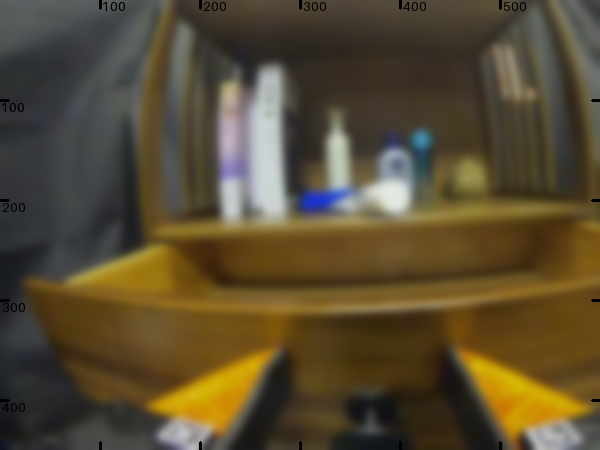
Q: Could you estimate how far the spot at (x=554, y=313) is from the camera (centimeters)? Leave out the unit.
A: 11.4
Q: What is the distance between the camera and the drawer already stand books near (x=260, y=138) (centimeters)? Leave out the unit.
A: 48.9
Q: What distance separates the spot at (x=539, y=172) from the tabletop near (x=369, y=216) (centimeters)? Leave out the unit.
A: 30.5
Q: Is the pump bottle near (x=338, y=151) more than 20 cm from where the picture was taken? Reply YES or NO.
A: YES
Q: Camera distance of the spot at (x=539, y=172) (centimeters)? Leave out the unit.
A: 40.0
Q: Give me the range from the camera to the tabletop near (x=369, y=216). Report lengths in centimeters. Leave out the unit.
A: 34.7
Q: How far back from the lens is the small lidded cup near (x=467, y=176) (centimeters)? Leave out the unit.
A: 52.6
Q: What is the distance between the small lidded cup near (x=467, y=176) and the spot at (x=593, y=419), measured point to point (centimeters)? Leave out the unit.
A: 55.3
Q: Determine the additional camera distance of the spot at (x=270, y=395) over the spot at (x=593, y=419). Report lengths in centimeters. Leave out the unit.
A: 7.1
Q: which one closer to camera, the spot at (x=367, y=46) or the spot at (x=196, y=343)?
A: spot at (x=196, y=343)
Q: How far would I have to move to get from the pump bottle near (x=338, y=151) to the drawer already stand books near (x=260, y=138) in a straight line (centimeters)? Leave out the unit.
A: 14.8
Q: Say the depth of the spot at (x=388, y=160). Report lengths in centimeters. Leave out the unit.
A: 54.2
